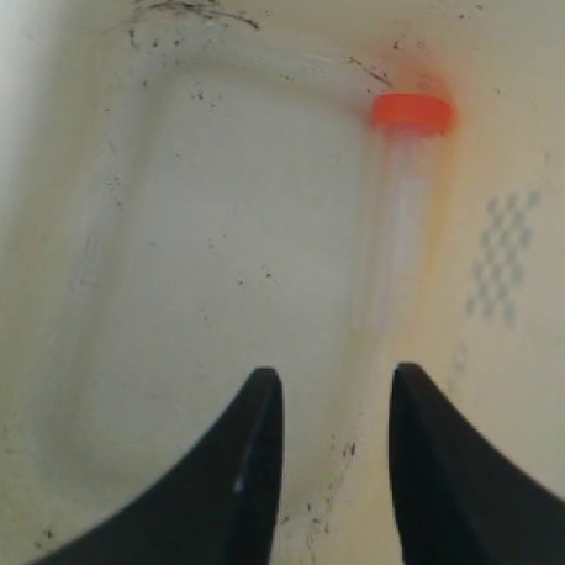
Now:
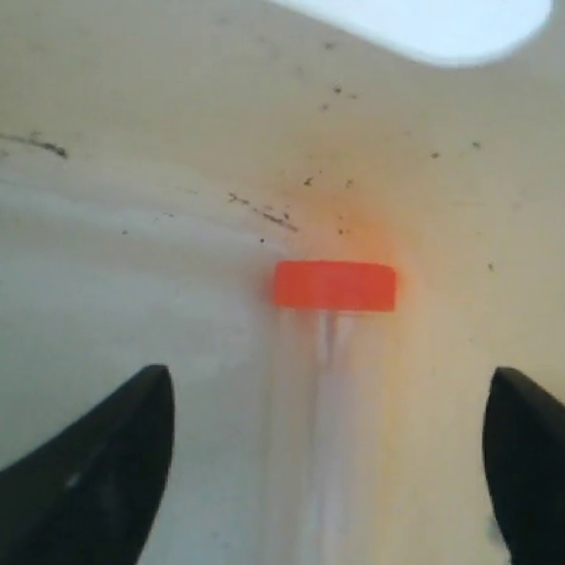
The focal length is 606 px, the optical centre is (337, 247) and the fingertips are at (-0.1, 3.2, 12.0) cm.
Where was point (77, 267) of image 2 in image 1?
[260, 95]
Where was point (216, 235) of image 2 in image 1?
[340, 83]
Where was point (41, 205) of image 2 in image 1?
[243, 58]
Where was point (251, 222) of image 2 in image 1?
[362, 78]
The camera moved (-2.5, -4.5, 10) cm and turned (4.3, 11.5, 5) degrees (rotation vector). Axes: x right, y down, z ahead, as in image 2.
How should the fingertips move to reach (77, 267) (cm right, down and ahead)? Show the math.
Same point in image 1: (260, 95)
Lens distortion: small
With the camera's turn undone = (260, 95) rotated by (-4.3, -11.5, -5) degrees = (122, 149)
Disparity in y = 149 - 267 = -118 px
Pixels from centre = 149 - 247 = -98 px
Depth = (focal length * move down - pixels from centre * move ahead) / disparity = (606 * (-4.5) - (-98) * 10) / (-118) = (-2727 - (-980)) / (-118) = -1747 / (-118) = 14.8 cm
Right of the camera = (x - centre x) * depth / focal length = (77 - 337) * 14.8 / 606 = -6.3 cm
Down from the camera = (y - centre y) * depth / focal length = (267 - 247) * 14.8 / 606 = 0.5 cm
Offset = (right, down, depth) - fingertips = (-6.3, 0.5, 14.8) - (-0.1, 3.2, 12.0) = (-6.2, -2.7, 2.8) cm
Would closing now pinch that exact spot? no
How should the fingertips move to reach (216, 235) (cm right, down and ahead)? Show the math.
Same point in image 1: (340, 83)
Lens distortion: small
With the camera's turn undone = (340, 83) rotated by (-4.3, -11.5, -5) degrees = (205, 134)
Disparity in y = 134 - 235 = -101 px
Pixels from centre = 134 - 247 = -113 px
Depth = (focal length * move down - pixels from centre * move ahead) / disparity = (606 * (-4.5) - (-113) * 10) / (-101) = (-2727 - (-1130)) / (-101) = -1597 / (-101) = 15.8 cm
Right of the camera = (x - centre x) * depth / focal length = (216 - 337) * 15.8 / 606 = -3.2 cm
Down from the camera = (y - centre y) * depth / focal length = (235 - 247) * 15.8 / 606 = -0.3 cm
Offset = (right, down, depth) - fingertips = (-3.2, -0.3, 15.8) - (-0.1, 3.2, 12.0) = (-3.1, -3.5, 3.8) cm
Would closing now pinch that exact spot? no
